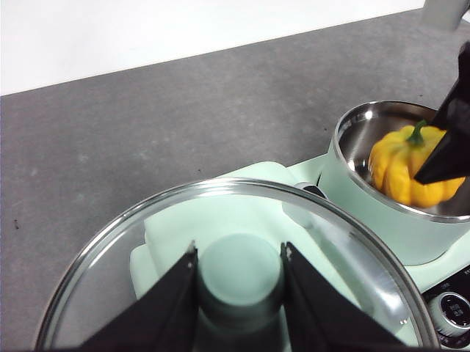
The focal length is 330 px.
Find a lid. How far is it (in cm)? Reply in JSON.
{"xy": [222, 215], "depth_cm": 18.3}
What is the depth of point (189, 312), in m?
0.102
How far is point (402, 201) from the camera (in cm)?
30.1
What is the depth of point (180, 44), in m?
0.642
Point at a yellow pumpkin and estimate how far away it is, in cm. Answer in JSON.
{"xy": [397, 157], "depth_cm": 30.9}
